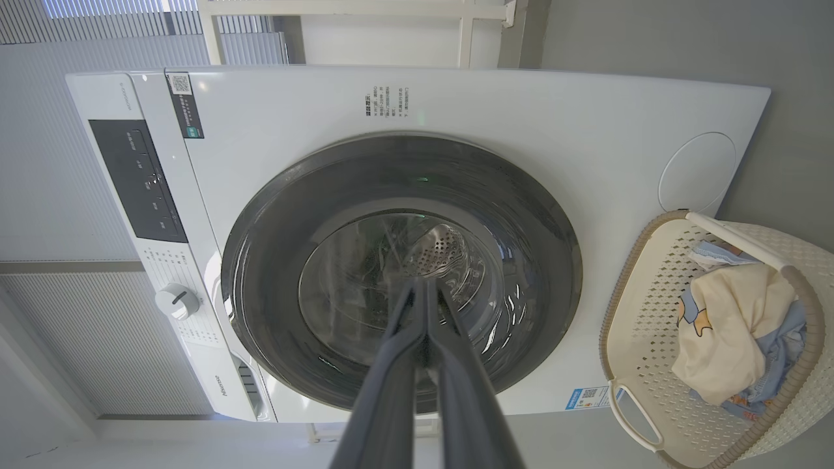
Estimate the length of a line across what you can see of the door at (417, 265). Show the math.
Real size ≈ 42.5 cm
Edge pixels: (222, 288), (578, 247)
Apparent size = sqrt((578 - 222)^2 + (288 - 247)^2) = 358 px
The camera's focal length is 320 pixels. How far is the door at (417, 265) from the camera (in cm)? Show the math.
Distance = focal length * real size / apparent size = 320 * 42.5 / 358 = 38.0 cm
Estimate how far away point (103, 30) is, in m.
0.956
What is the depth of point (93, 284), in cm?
130.5
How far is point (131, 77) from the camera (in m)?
0.308
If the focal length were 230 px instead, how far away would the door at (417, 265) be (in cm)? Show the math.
Distance = focal length * real size / apparent size = 230 * 42.5 / 358 = 27.3 cm
